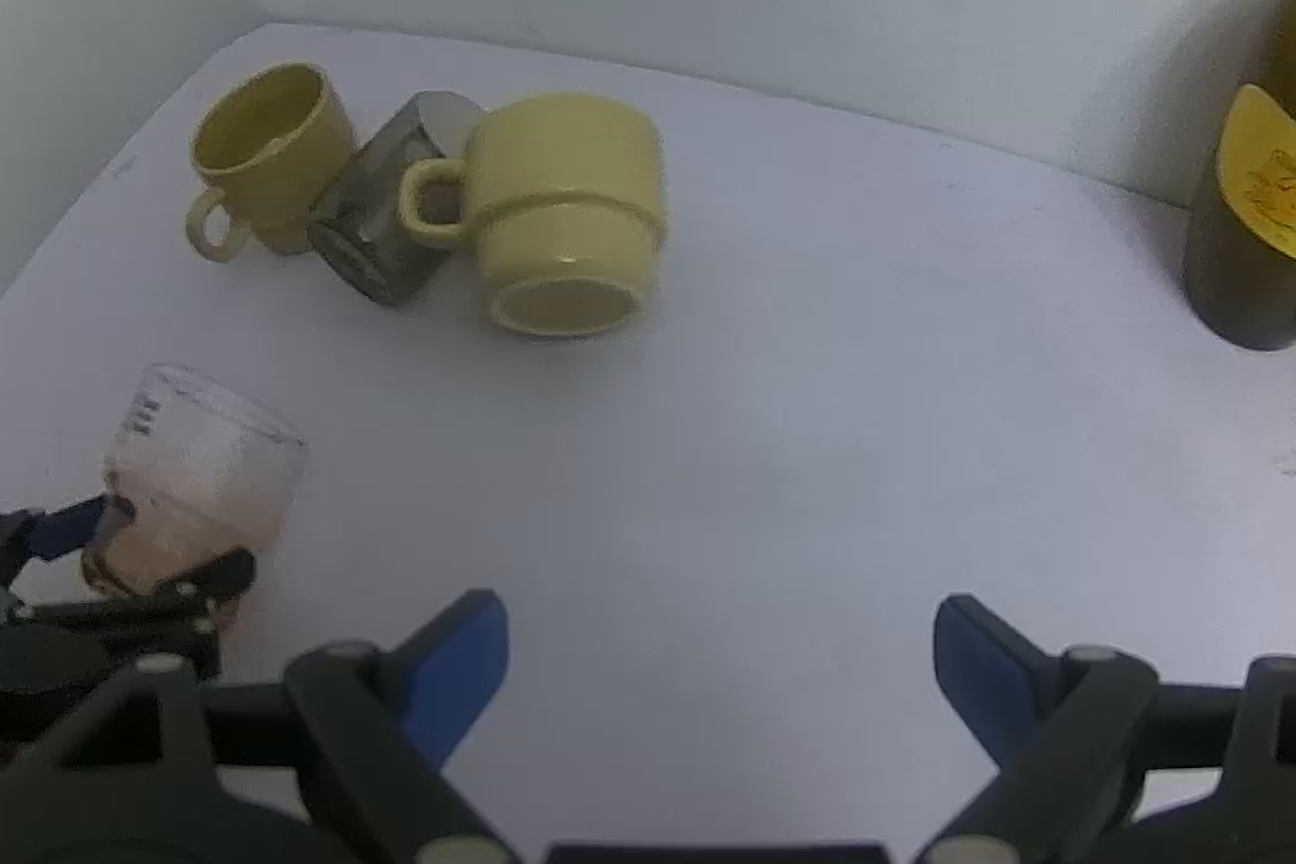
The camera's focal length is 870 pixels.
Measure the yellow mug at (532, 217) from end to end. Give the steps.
Real span ≈ 9.9 cm
Edges: (524, 98), (540, 335)
Span in pixels = √((540 − 524)² + (335 − 98)²) = 238 px
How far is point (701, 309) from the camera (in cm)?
38.8
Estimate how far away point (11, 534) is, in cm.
26.2
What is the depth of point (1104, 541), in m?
0.313
